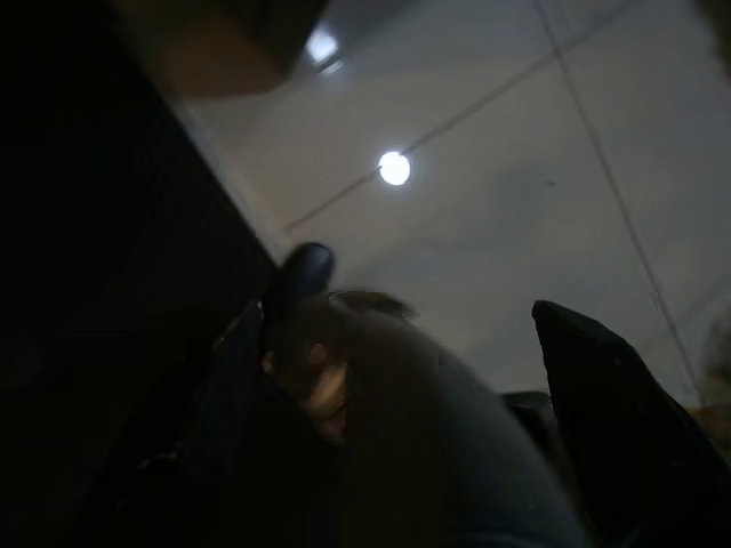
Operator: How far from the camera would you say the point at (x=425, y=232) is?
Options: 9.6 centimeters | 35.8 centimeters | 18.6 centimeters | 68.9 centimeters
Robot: 68.9 centimeters
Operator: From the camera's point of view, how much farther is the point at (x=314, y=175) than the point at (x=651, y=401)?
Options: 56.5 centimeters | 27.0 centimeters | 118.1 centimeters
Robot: 56.5 centimeters
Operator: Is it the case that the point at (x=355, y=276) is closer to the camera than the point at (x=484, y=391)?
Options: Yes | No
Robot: No
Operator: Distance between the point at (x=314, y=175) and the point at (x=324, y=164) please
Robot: 2.0 centimeters
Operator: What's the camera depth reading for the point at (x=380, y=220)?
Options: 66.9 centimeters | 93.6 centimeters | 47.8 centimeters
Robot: 66.9 centimeters
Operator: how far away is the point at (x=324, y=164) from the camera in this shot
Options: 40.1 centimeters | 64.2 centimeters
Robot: 64.2 centimeters
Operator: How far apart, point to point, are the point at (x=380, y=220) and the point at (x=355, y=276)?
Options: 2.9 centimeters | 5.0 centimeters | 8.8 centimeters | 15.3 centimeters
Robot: 8.8 centimeters
